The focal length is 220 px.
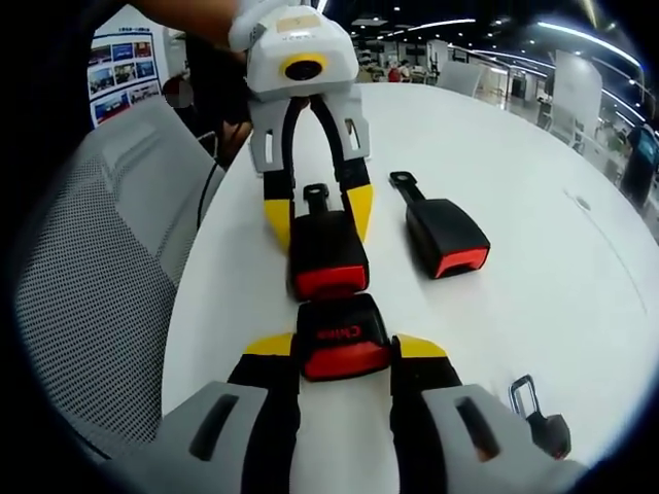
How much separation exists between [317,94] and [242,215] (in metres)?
0.16

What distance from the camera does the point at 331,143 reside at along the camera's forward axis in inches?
6.65

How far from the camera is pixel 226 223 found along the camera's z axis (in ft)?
0.75

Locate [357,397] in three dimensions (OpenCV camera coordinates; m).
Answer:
(0.012, 0.090, 0.101)

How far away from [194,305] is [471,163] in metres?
0.40

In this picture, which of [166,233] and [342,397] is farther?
[166,233]

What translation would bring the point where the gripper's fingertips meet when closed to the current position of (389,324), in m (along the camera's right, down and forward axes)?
(0.030, -0.007, 0.006)

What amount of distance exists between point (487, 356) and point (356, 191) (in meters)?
0.16

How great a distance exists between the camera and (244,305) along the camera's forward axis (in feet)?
0.50

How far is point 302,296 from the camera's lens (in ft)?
0.45

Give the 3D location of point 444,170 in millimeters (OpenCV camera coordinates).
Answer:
(149, -98, 265)

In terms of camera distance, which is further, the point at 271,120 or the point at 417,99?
the point at 417,99

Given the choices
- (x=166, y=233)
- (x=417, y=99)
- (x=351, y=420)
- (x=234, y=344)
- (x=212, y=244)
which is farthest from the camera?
(x=417, y=99)

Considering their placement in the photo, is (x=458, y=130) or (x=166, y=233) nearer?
(x=166, y=233)

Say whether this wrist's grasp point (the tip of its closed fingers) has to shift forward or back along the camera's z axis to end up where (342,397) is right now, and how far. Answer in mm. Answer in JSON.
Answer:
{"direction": "back", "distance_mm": 24}

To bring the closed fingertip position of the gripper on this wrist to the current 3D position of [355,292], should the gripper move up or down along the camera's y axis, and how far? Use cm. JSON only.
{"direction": "up", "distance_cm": 2.8}

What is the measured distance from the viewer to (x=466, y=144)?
1.099 ft

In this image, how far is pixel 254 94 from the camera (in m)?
0.12

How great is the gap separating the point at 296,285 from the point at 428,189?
18.8cm

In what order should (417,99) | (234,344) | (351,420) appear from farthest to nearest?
(417,99), (234,344), (351,420)

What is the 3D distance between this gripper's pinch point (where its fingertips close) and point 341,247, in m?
0.06

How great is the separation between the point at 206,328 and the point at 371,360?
0.13m

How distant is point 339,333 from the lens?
0.10m

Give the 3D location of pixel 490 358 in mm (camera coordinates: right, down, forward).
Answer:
(101, 78, 100)

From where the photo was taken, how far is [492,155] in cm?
30.0

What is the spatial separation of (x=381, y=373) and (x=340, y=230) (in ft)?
0.34

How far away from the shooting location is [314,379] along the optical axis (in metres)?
0.10
